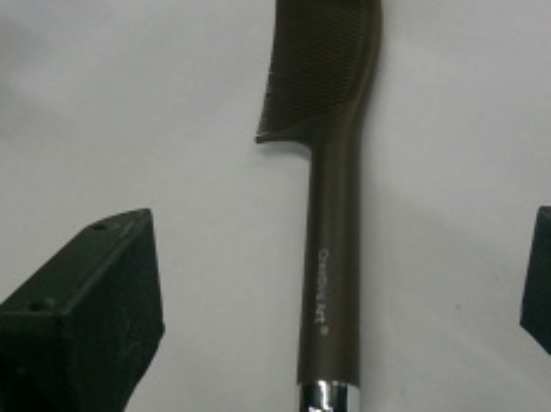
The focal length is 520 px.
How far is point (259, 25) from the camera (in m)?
0.253
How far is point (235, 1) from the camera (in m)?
0.267
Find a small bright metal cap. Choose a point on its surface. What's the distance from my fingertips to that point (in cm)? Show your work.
Where the fingertips would meet: at (347, 281), depth ≈ 11.2 cm
Small bright metal cap: at (329, 398), depth ≈ 14.5 cm
Forward = object depth - fingertip depth = 14.5 - 11.2 = 3.3 cm
Right of the fingertips ≈ -0.2 cm
Down from the fingertips ≈ 3.4 cm
Total distance = √(forward² + right² + down²) = √(3.3² + (-0.2)² + 3.4²) = 4.7 cm
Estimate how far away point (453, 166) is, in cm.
18.5
